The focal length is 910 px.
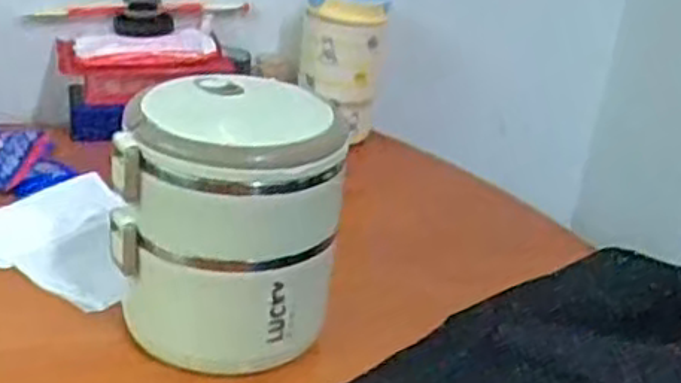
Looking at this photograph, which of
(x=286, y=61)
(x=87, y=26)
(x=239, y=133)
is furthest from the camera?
(x=286, y=61)

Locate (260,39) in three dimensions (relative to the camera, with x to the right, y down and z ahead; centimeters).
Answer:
(-8.9, -16.8, 99.9)

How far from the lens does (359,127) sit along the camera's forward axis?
0.978m

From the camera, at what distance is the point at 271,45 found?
3.296 feet

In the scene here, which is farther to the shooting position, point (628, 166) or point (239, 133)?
point (628, 166)

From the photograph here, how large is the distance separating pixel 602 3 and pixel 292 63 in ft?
1.412

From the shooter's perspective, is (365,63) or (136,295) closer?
(136,295)

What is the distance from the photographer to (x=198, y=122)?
1.894 feet

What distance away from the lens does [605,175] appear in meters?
1.206

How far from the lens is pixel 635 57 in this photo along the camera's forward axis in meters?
1.148

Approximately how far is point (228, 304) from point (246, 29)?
0.467 m

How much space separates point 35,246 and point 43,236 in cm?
1.3

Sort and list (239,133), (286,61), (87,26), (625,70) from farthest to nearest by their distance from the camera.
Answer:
1. (625,70)
2. (286,61)
3. (87,26)
4. (239,133)

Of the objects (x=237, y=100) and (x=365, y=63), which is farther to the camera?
(x=365, y=63)

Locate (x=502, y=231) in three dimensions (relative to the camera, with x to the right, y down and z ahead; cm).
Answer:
(15.7, 3.9, 88.6)

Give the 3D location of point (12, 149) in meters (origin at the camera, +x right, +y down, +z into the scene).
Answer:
(-0.296, -0.038, 0.808)

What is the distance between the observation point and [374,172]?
1015mm

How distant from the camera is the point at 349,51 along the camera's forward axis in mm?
938

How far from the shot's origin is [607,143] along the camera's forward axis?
3.953 ft

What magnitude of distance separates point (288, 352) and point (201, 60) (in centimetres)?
39.4

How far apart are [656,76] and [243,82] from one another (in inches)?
26.66

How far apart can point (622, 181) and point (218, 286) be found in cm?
74.2

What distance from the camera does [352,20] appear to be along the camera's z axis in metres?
0.932
